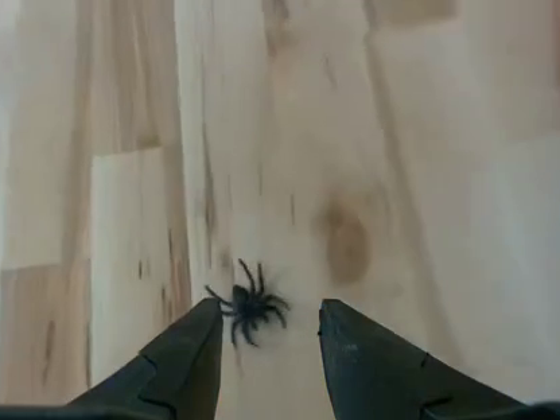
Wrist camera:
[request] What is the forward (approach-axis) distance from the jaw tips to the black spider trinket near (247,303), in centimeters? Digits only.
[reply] 6.1
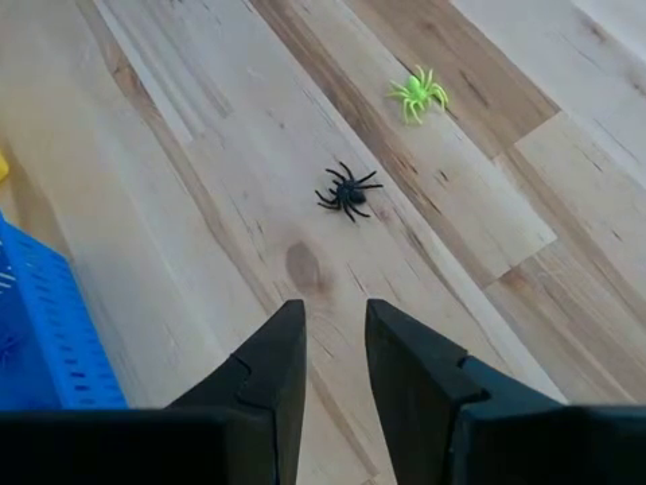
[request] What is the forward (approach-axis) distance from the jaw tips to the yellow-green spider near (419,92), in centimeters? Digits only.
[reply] 15.4
